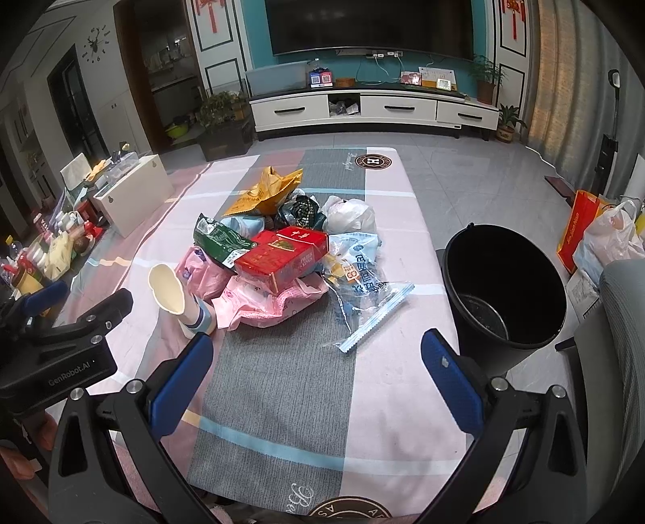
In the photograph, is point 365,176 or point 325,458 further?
point 365,176

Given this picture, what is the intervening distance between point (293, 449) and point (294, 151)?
62.2 cm

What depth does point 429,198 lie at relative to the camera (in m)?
1.11

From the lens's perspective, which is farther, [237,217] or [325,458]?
[237,217]

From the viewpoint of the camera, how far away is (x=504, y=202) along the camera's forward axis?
3.449 ft

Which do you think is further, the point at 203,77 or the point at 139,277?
the point at 203,77

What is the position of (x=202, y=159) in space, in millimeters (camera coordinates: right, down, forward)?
(-1009, -881, 1841)

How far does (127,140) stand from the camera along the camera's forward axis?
6.614 ft

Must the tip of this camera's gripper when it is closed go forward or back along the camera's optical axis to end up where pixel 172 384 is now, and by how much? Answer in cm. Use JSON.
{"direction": "back", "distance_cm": 6.0}

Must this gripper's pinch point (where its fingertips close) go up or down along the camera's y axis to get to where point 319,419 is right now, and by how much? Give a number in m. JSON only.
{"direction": "down", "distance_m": 0.114}

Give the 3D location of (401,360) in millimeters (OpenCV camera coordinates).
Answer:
(85, 102, 235)

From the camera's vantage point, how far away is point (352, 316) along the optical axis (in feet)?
0.91

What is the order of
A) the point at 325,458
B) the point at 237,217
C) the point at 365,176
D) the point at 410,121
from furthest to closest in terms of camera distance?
the point at 410,121 > the point at 365,176 > the point at 237,217 > the point at 325,458

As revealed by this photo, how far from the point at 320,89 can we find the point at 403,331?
183.2cm

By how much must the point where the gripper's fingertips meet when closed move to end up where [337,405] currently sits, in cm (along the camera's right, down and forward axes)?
(1.6, 10.2, 8.3)

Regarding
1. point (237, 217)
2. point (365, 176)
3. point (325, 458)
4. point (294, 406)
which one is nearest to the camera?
point (325, 458)

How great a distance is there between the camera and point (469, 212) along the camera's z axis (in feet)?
3.32

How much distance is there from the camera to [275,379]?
235 millimetres

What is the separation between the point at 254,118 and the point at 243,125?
0.15 metres

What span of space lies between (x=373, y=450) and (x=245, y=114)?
2169 mm

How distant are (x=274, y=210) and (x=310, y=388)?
24.6 cm

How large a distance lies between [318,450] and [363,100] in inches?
76.73

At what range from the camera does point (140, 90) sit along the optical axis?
1681mm

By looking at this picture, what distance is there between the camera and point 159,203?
1.686 feet

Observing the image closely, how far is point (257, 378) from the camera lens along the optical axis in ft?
0.78

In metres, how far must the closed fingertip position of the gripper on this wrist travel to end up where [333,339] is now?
0.14

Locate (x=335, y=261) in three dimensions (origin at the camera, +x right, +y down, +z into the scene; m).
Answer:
(0.019, 0.000, 0.298)
